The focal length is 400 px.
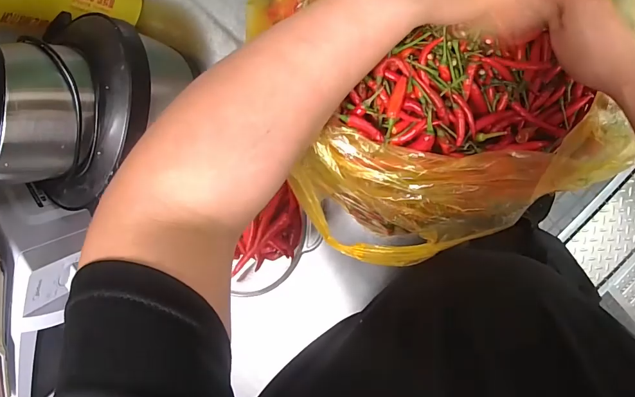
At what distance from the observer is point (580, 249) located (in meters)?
1.056

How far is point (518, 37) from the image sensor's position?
322 millimetres

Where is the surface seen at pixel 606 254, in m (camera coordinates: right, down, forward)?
(0.941, 0.173, 1.035)

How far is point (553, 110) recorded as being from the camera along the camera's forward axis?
0.361 m

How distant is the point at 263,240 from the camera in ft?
1.445

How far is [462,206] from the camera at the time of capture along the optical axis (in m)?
0.327

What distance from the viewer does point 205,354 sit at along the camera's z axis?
0.601 feet

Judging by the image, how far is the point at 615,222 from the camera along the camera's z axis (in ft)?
3.336

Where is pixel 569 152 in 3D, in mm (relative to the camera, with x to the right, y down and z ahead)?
(210, -44, 285)

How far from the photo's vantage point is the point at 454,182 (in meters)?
0.319

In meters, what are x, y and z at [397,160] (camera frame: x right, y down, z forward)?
(0.069, -0.034, 0.338)

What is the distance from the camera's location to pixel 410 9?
0.257 meters
